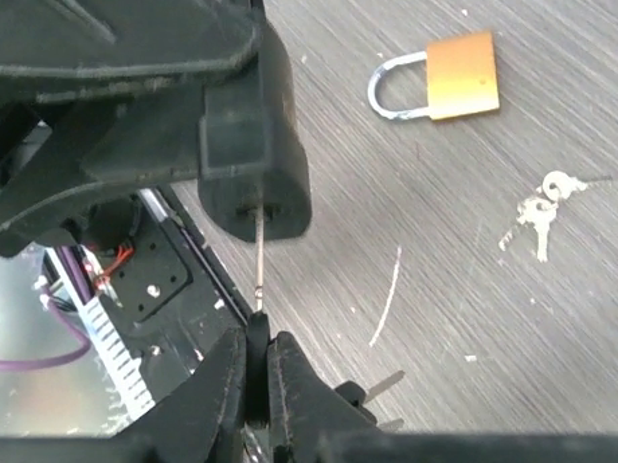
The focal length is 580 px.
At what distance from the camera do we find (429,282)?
17.25 inches

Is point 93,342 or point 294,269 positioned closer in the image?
point 294,269

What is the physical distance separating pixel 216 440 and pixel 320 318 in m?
0.386

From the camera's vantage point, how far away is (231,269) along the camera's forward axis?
0.497 m

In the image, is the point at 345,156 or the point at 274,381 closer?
the point at 274,381

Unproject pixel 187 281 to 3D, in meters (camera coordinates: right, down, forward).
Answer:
(-0.107, 0.044, 0.503)

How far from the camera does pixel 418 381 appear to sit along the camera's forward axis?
420mm

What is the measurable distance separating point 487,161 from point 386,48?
0.442 ft

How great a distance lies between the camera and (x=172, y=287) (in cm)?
50.5

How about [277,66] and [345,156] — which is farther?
[345,156]

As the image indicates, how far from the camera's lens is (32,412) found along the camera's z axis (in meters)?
0.525

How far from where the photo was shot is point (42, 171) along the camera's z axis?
208mm

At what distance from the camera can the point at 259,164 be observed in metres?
0.144

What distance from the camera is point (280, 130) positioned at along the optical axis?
5.86 inches

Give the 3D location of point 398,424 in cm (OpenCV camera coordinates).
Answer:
(6.4, 14.0, 41.6)

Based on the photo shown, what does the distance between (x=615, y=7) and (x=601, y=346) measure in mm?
249

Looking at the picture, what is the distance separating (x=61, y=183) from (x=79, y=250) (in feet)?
1.258
